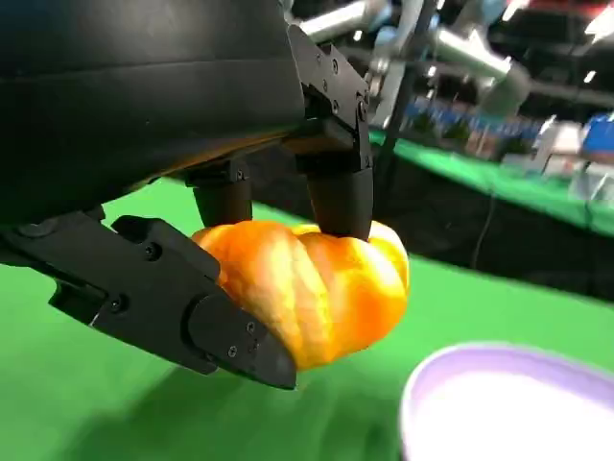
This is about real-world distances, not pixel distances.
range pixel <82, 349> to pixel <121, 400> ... 4.4 cm
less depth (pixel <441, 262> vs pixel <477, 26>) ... pixel <441, 262>
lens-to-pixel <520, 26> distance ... 476.2 cm
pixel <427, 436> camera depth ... 17.0 cm
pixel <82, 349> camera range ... 18.9 cm
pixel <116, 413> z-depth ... 15.7 cm
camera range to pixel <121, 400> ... 16.4 cm
